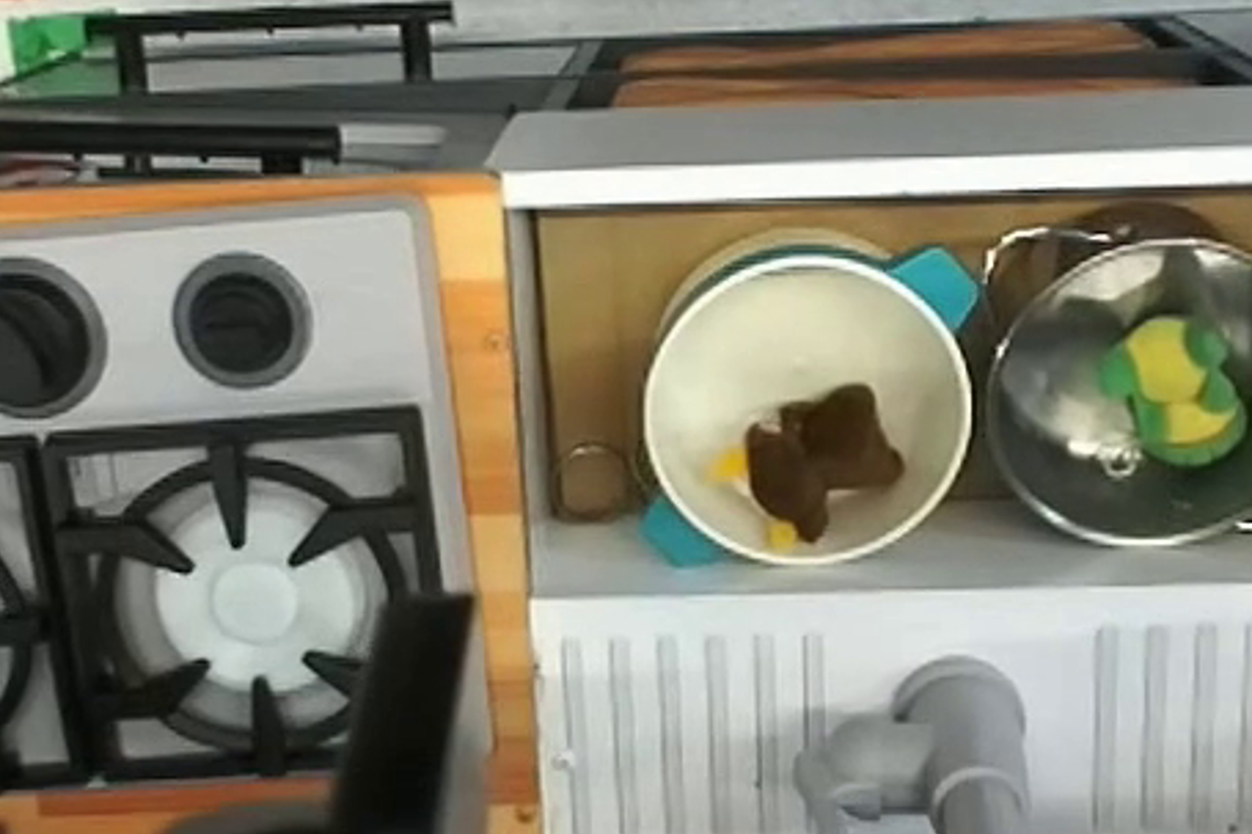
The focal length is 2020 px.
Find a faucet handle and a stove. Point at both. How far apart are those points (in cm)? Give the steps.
Faucet handle: at (857, 777), depth ≈ 76.7 cm
Stove: at (61, 447), depth ≈ 73.9 cm
Gap across the image ≈ 31.9 cm
Depth gap = 76.7 - 73.9 = 2.8 cm
Distance = √(gap across the image² + depth gap²) = √(31.9² + 2.8²) = 32.0 cm
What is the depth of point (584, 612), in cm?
77.8
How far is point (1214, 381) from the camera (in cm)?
79.6
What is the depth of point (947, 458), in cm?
79.4
